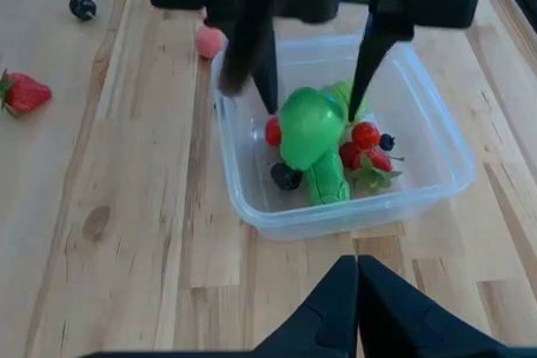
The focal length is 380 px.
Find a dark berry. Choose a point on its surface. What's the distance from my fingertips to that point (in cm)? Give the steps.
Where the fingertips would meet: at (360, 272), depth: about 10.9 cm
Dark berry: at (286, 177), depth: about 31.6 cm
Ahead = object depth - fingertip depth = 31.6 - 10.9 = 20.7 cm
Right of the fingertips: about -4.1 cm
Down from the fingertips: about -4.3 cm
Distance = sqrt(ahead^2 + right^2 + down^2) = sqrt(20.7^2 + (-4.1)^2 + (-4.3)^2) = 21.5 cm
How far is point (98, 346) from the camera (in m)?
0.251
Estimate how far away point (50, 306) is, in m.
0.261
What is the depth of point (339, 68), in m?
0.345
